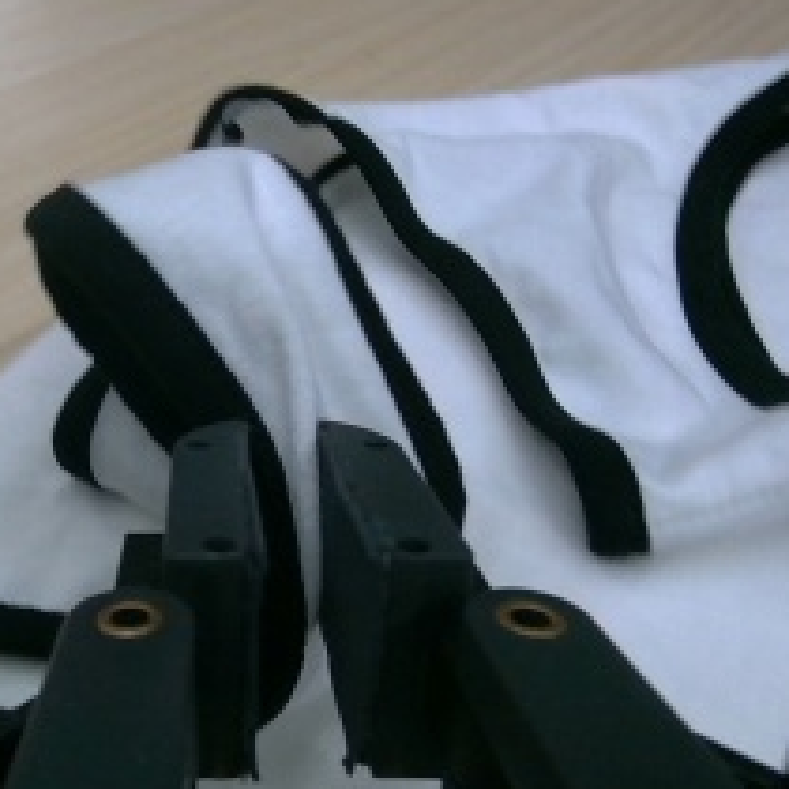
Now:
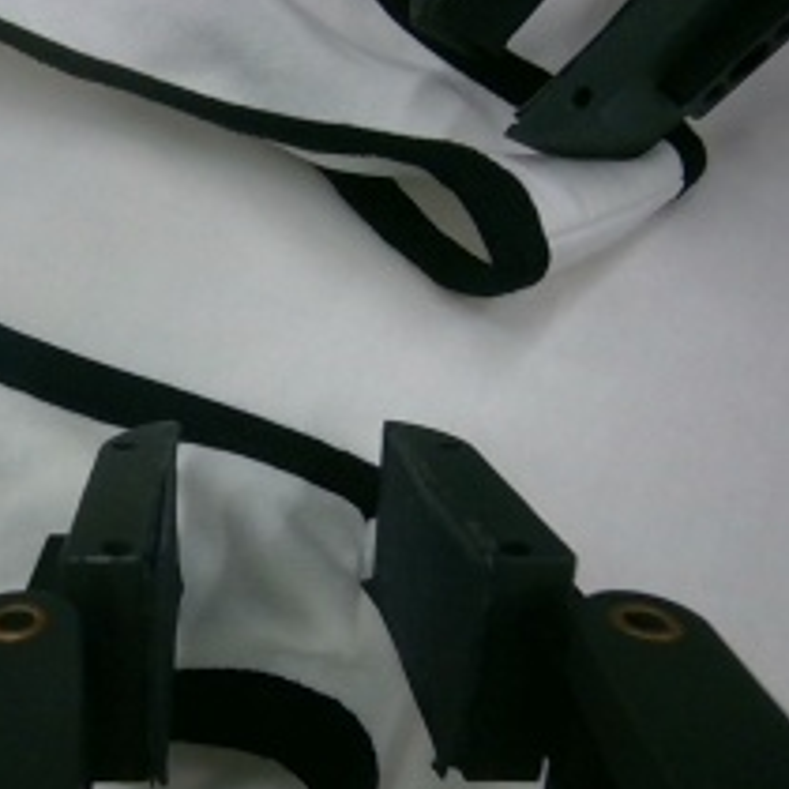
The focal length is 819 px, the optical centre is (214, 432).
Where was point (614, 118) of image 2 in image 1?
moved
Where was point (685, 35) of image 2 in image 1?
moved
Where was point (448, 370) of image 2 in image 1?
out of view
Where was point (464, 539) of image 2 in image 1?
on the gripper
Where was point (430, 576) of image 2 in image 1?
on the gripper
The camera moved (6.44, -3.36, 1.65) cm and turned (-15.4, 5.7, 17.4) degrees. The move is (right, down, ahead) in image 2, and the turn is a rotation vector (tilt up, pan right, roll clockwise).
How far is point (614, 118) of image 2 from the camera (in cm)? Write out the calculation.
Same point in image 1: it moved, so can't triangulate
Depth ≈ 12.3 cm
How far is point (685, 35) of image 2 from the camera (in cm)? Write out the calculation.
Same point in image 1: it moved, so can't triangulate
Depth ≈ 11.2 cm
